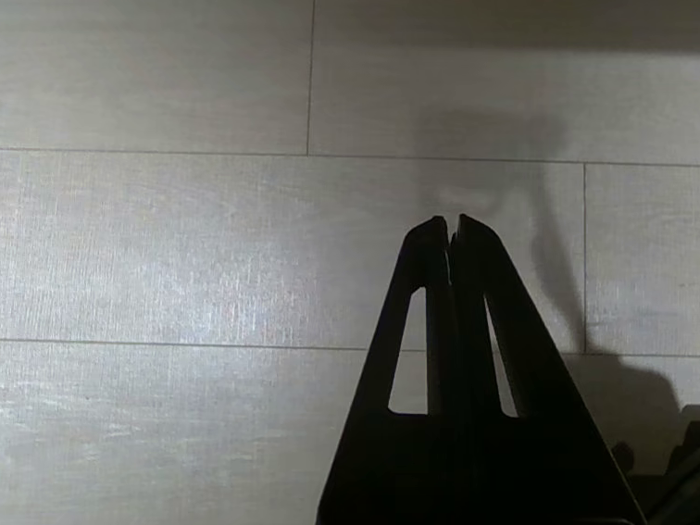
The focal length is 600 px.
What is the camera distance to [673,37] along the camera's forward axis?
0.608 m

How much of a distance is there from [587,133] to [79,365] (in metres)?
0.569

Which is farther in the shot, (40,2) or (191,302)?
(40,2)

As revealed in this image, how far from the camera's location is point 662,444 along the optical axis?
57.3 cm

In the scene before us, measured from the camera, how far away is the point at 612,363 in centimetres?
58.5

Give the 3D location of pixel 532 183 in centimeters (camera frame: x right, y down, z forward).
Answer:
(18.8, -8.1, 60.7)

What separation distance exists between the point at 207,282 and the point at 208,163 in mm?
123

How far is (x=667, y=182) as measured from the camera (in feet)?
1.954

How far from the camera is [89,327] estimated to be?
0.630m

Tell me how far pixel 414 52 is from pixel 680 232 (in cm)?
33.2

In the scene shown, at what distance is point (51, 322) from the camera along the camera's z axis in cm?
63.4

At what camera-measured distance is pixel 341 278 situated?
614 mm

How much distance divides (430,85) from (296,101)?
14.0 cm

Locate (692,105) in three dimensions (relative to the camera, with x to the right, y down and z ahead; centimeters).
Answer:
(35.7, -16.4, 60.0)

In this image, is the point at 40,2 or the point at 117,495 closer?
the point at 117,495

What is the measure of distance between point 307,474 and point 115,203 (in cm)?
33.8

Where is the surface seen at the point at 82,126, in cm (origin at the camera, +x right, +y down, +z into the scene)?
(-27.7, -14.2, 65.0)

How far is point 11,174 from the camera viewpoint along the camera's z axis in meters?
0.651

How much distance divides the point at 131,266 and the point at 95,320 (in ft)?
0.213

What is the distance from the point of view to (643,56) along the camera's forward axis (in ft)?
1.998
